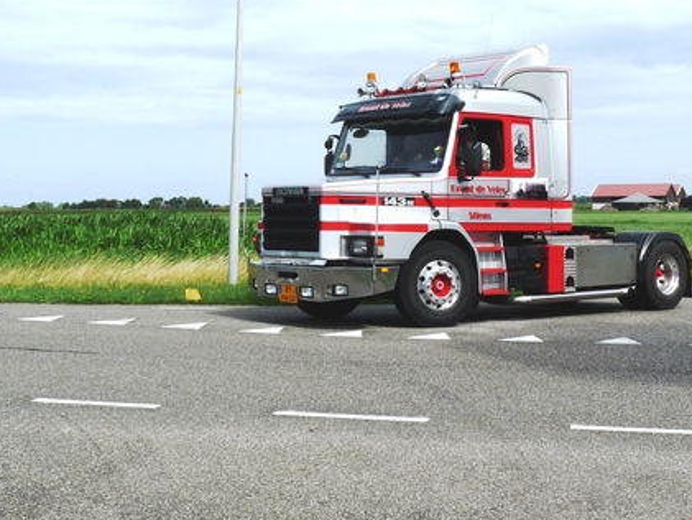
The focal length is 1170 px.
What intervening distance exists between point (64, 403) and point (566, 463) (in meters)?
3.88

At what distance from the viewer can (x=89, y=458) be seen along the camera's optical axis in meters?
6.67

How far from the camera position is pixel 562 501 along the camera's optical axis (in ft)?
18.2

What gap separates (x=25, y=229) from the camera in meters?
37.8

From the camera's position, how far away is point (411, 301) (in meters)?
13.5

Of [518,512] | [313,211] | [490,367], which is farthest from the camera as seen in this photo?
[313,211]

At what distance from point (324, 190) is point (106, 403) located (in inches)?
220

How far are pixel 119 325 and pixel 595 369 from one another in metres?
6.32

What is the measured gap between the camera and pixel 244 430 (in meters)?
7.45

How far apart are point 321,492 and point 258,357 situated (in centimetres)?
536

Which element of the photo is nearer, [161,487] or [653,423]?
[161,487]

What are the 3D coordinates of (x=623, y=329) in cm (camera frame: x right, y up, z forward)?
(324, -82, 1349)

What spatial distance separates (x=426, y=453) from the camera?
6.69m

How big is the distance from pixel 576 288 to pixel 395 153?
3027 mm

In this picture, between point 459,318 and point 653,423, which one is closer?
point 653,423

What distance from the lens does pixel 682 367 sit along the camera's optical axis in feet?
33.6

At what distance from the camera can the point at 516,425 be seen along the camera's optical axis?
7551 mm

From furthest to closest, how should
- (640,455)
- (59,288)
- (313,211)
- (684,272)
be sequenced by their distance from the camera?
1. (59,288)
2. (684,272)
3. (313,211)
4. (640,455)

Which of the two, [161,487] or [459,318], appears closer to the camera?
[161,487]

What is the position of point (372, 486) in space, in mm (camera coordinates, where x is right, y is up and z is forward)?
(133, -1136, 5882)

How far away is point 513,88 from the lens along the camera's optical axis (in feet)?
48.3

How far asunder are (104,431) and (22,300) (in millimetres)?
11142

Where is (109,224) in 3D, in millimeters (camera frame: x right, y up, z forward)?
(-7816, 1174, 38930)
